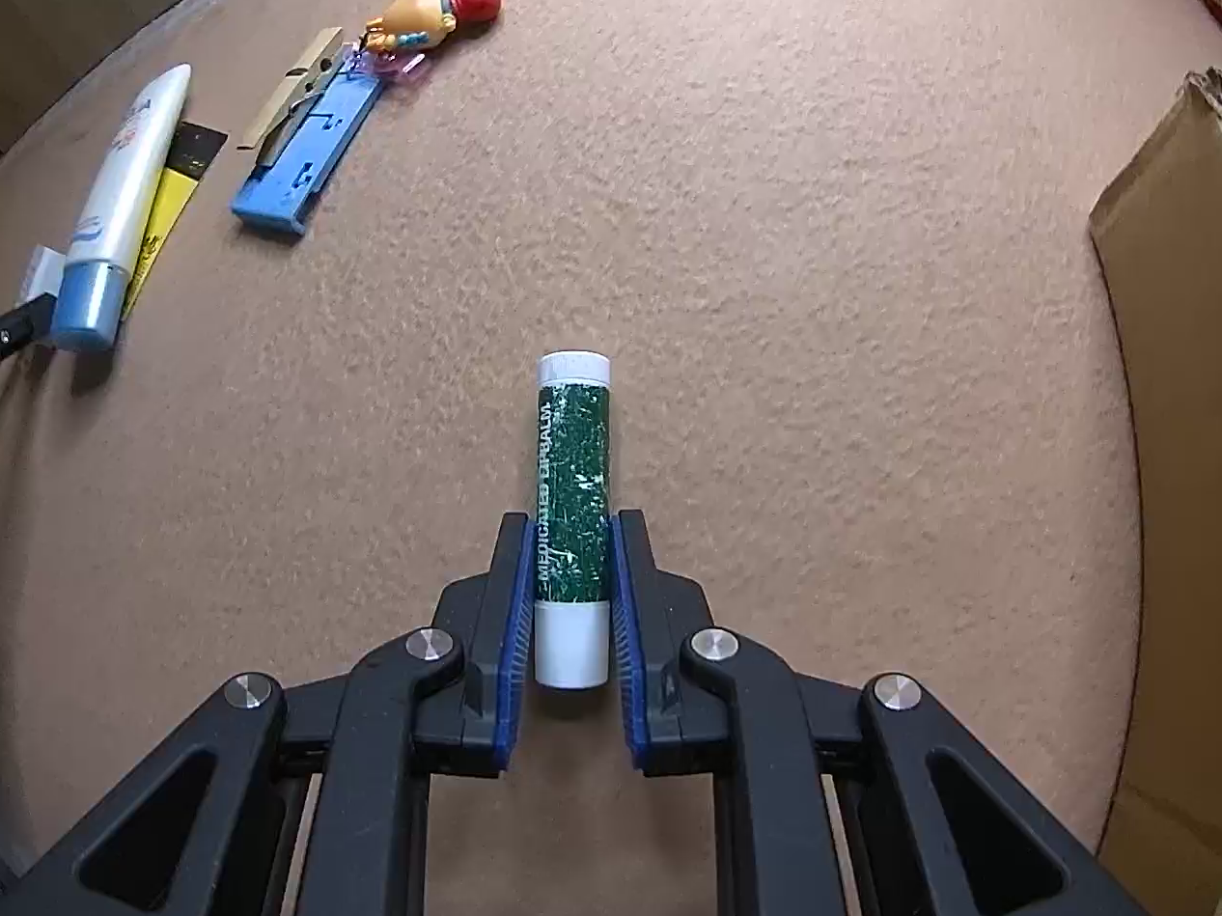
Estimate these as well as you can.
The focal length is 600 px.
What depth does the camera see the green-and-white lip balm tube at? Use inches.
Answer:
Roughly 5 in.
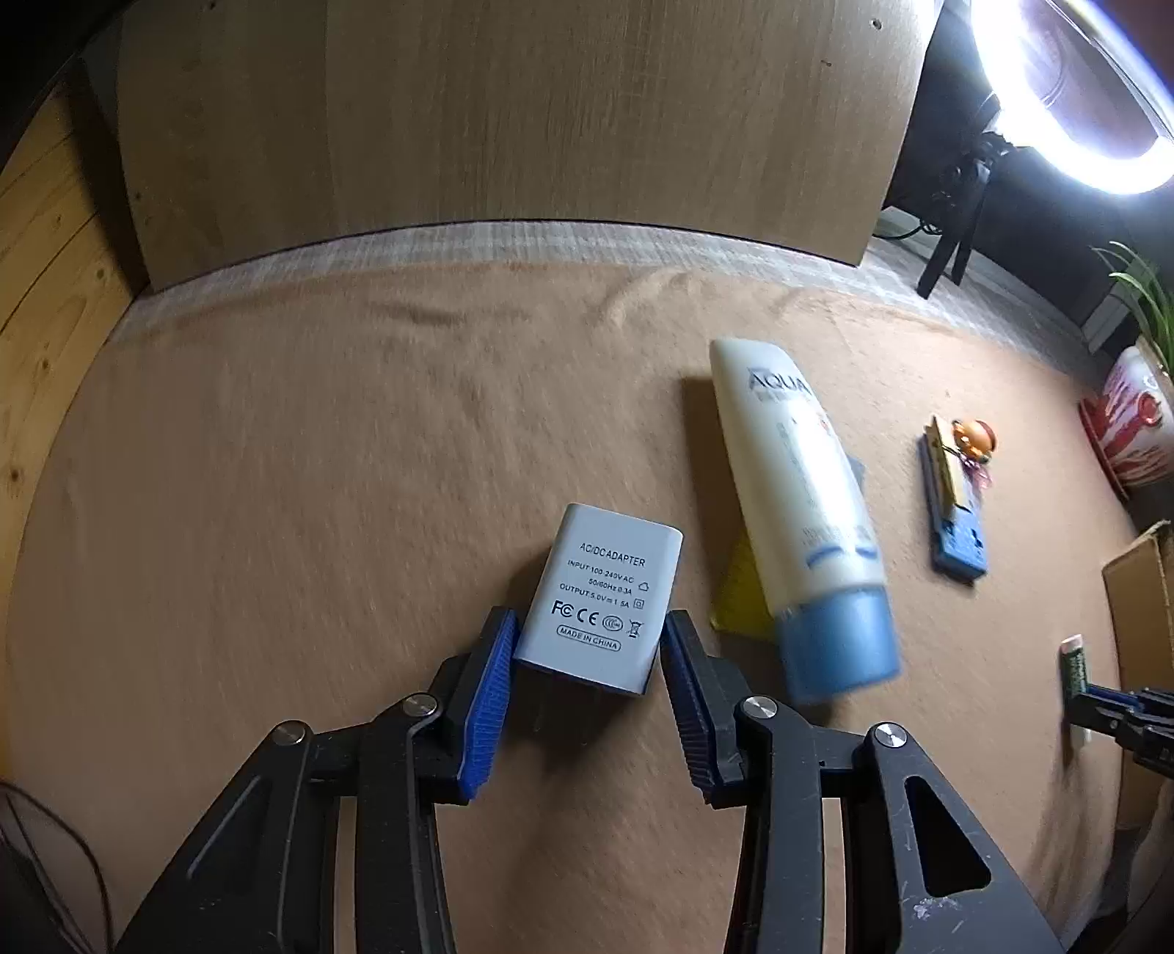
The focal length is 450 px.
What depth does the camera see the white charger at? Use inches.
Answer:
Roughly 4 in.
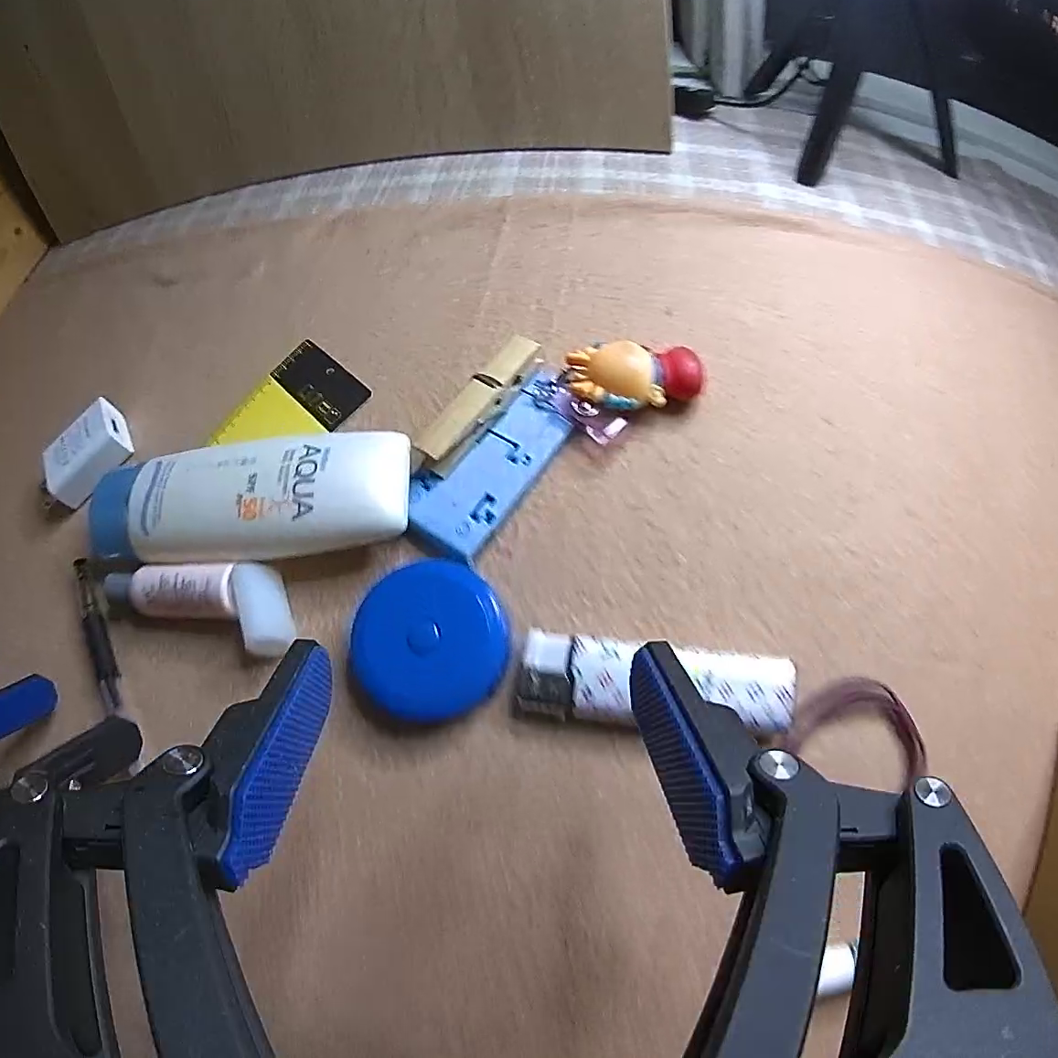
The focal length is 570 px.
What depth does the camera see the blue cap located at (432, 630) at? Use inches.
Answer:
Roughly 7 in.
